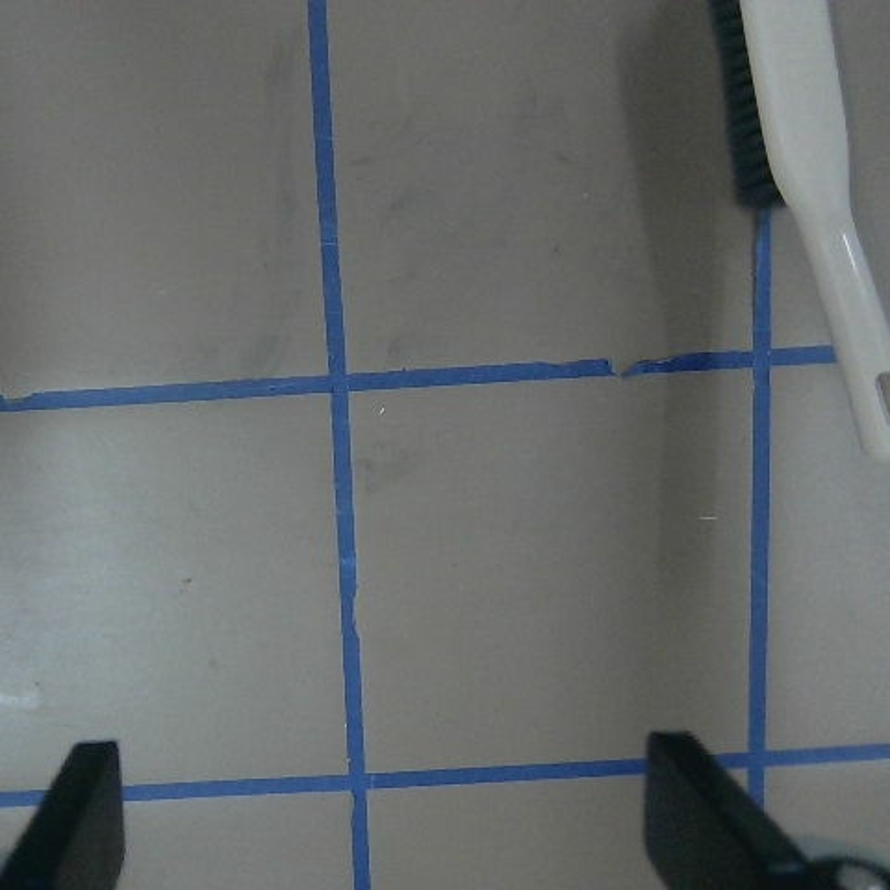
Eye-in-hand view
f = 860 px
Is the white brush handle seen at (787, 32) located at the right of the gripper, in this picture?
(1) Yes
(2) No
1
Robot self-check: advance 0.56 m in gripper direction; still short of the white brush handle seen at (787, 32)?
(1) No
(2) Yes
1
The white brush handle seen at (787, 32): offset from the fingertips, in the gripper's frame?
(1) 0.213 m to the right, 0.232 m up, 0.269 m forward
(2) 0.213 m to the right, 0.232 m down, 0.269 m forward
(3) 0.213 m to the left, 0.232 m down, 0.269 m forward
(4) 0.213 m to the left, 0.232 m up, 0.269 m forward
1
